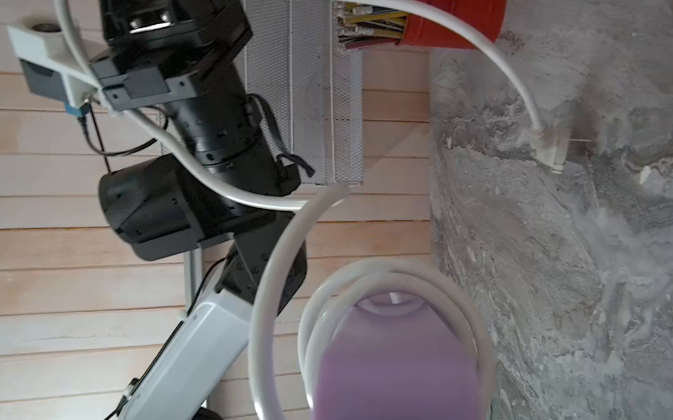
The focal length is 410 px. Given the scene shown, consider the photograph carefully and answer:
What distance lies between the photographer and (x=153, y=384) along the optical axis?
0.383 m

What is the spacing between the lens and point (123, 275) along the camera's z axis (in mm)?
771

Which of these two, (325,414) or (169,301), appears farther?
(169,301)

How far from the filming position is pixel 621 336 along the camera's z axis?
0.276 m

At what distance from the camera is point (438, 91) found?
670 millimetres

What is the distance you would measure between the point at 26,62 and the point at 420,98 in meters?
0.594

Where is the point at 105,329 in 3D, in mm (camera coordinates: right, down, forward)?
(-395, 198, 772)

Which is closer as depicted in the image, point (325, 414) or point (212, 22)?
point (325, 414)

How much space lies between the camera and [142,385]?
38.7 centimetres

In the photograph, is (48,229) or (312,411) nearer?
(312,411)

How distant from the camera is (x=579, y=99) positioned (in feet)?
1.051

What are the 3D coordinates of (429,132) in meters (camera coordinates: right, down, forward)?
(0.185, -0.141, 0.781)

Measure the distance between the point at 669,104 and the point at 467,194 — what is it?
13.08 inches

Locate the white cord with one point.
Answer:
(277,277)

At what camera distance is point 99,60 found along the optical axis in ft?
0.916

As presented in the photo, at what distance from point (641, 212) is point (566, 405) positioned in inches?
7.44

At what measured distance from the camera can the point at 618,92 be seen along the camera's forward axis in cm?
27.7

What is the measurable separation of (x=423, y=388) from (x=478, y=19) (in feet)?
1.531
